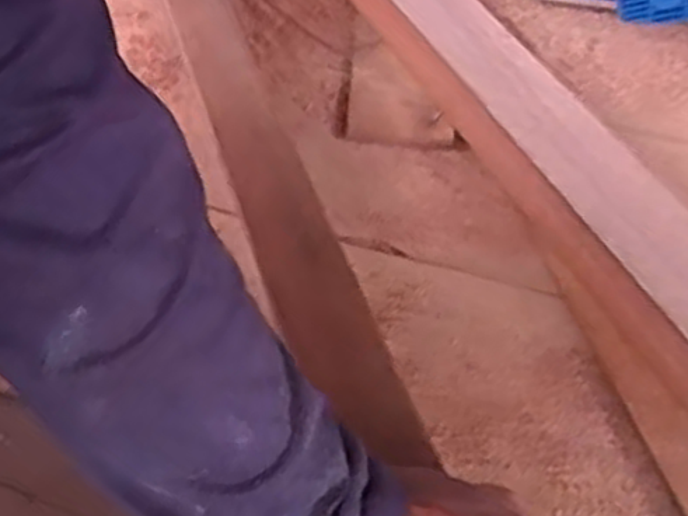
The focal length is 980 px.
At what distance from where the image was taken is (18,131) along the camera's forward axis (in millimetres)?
259

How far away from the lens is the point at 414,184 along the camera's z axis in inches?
27.59

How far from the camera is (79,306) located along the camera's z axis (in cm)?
28.2

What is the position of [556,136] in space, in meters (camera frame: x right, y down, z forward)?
(0.139, -0.080, 0.655)

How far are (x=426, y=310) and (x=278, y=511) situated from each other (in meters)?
0.310

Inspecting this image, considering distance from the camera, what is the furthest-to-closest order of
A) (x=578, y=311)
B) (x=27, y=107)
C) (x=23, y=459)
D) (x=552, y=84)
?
(x=552, y=84) → (x=578, y=311) → (x=23, y=459) → (x=27, y=107)

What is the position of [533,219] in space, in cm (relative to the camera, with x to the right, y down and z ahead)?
(12.2, -2.5, 65.0)

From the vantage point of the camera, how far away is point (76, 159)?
0.886 ft

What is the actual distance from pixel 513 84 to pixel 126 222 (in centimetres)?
46.2

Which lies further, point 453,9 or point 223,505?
point 453,9

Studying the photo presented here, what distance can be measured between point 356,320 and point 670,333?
199 mm

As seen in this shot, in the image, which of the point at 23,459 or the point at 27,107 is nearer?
the point at 27,107

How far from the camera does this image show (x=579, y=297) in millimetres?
614

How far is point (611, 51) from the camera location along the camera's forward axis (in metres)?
0.840

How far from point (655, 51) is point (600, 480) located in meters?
0.447

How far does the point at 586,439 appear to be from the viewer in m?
0.553

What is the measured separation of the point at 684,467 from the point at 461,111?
0.959ft

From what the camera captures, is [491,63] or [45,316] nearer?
[45,316]

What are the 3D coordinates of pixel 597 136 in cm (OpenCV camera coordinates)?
(16.7, -8.1, 66.1)

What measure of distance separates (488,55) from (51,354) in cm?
50.6

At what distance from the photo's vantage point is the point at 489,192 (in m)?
0.689

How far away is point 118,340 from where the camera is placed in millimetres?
289

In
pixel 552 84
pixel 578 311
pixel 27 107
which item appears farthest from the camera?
pixel 552 84
